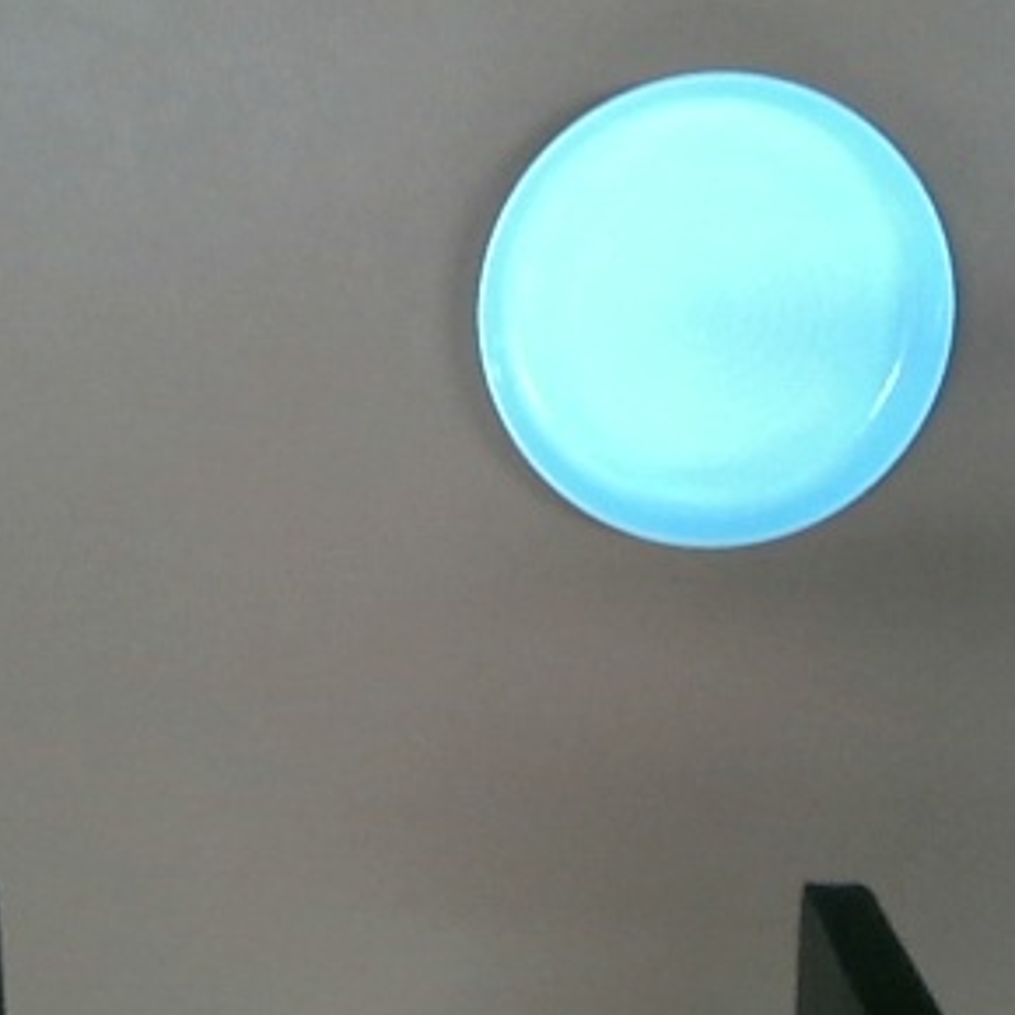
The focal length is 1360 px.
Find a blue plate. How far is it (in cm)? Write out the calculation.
Position in the image: (719, 309)
Edge pixels: (477, 309), (957, 309)
Apparent size = 957 - 477 = 480 px
Physical size ≈ 18.7 cm
Distance = focal length × physical size / apparent size = 1360 × 18.7 / 480 = 53.0 cm
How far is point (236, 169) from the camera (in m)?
0.546
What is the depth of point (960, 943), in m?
0.596
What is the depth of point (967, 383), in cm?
55.0
